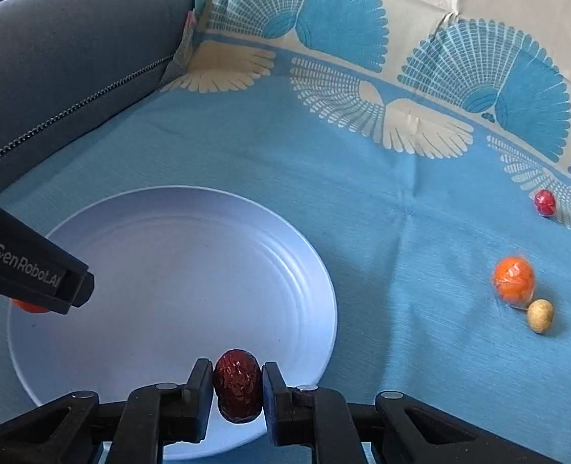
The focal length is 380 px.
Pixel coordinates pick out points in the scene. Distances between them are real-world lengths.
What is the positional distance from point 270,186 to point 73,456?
29.7 centimetres

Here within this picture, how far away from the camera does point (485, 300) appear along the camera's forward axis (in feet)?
0.922

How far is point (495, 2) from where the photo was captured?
406 mm

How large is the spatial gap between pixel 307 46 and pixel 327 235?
343mm

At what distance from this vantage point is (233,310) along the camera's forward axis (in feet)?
0.760

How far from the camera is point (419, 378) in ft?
0.721

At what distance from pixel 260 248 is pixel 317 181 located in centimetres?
12.0

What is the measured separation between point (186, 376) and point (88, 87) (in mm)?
335

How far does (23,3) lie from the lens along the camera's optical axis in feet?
0.944

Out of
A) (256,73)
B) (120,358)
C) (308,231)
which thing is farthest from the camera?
(256,73)

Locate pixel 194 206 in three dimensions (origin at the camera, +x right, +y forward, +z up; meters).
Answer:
(-0.067, 0.280, 0.020)

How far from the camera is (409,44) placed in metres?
0.476

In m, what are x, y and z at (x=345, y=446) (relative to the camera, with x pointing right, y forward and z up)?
(0.013, 0.066, -0.041)

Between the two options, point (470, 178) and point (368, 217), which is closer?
point (368, 217)

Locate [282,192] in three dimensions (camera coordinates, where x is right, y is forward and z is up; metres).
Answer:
(-0.002, 0.338, 0.035)

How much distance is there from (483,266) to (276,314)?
0.201 metres

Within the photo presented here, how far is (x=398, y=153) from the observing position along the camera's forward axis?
41.9 centimetres

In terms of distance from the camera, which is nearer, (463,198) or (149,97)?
(463,198)

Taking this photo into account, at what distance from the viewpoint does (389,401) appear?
0.087 meters

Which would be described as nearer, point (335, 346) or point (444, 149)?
point (335, 346)

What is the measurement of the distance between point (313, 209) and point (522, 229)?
23.7 cm

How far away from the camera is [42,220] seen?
258mm

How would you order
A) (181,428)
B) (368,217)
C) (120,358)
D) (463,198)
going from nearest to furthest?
(181,428) < (120,358) < (368,217) < (463,198)
